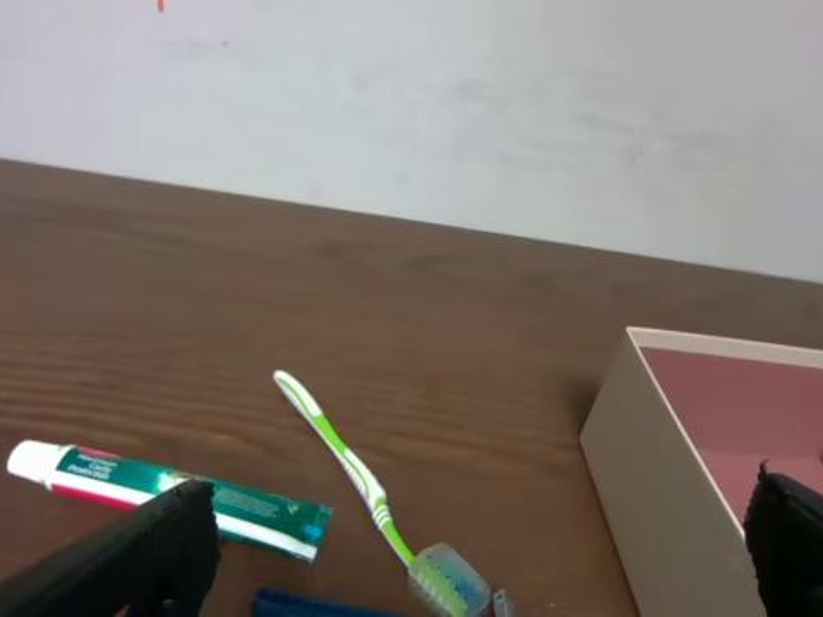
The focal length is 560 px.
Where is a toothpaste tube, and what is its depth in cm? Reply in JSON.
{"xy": [264, 520], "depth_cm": 25.9}
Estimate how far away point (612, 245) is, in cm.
65.9
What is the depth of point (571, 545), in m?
0.298
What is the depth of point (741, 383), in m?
0.352
